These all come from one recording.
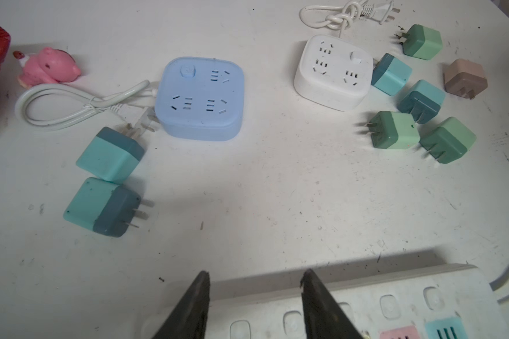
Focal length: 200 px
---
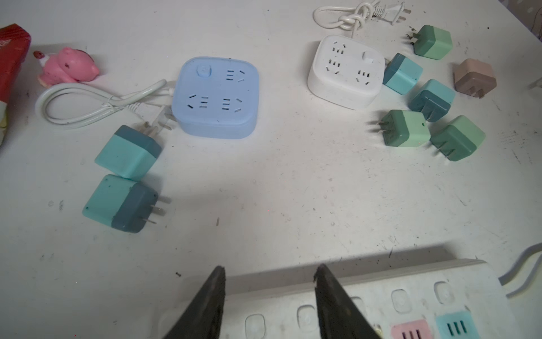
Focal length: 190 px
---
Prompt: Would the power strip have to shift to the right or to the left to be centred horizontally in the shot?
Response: left

